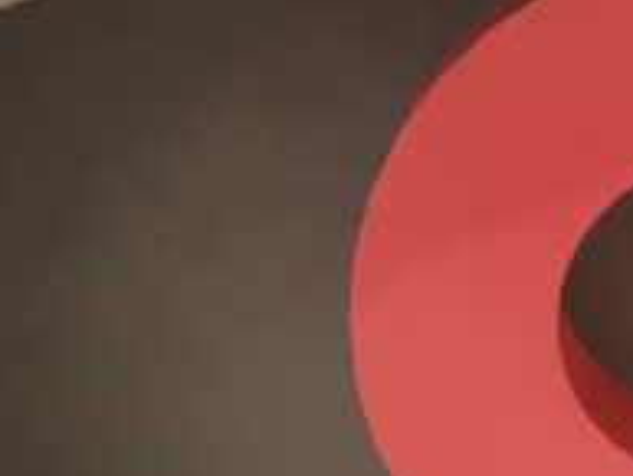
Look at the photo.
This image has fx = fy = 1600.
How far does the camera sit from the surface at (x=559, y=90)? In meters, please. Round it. 0.14 meters.
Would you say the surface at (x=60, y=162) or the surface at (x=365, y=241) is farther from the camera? Looks like the surface at (x=60, y=162).
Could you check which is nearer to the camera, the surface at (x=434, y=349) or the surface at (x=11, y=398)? The surface at (x=434, y=349) is the nearer one.
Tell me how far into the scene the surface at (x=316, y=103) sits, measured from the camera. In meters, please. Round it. About 0.16 meters from the camera.
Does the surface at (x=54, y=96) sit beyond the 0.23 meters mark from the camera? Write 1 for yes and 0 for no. 0
